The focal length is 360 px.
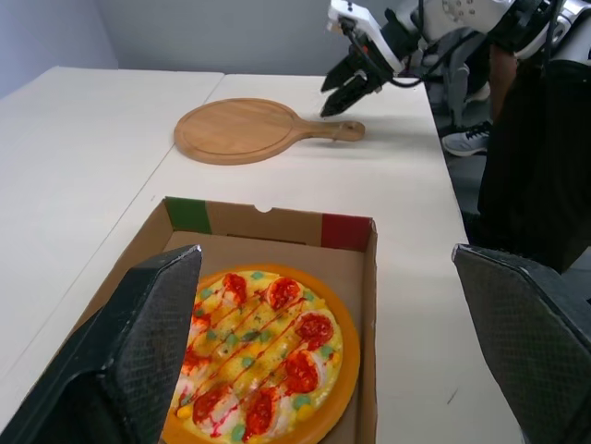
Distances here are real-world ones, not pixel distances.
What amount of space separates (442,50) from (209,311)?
41.1 cm

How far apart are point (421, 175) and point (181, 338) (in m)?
0.436

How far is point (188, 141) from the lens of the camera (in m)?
0.521

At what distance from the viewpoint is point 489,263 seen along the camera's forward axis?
0.083 meters

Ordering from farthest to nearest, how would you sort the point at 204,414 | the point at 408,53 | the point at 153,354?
the point at 408,53 → the point at 204,414 → the point at 153,354

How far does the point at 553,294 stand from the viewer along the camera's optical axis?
6.6cm

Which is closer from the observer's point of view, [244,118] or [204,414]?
[204,414]

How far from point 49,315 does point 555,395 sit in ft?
1.240

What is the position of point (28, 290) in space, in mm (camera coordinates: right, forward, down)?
(-256, 344, 64)

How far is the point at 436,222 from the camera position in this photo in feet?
1.322

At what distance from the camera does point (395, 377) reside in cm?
28.5

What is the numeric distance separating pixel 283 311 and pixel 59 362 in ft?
0.809

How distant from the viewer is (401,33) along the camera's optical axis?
412 millimetres

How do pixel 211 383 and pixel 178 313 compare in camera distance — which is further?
pixel 211 383

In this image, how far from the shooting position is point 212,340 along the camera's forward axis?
28.2cm

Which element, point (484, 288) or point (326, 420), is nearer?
point (484, 288)

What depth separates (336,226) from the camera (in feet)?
1.152

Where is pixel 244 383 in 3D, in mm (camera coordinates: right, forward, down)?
(-37, 257, 113)

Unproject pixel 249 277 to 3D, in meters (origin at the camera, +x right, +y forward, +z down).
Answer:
(-0.041, 0.323, 0.048)

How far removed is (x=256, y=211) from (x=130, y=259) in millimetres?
123

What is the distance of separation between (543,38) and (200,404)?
449 mm

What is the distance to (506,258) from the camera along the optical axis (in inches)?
3.16

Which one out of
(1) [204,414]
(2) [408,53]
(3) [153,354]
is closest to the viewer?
(3) [153,354]
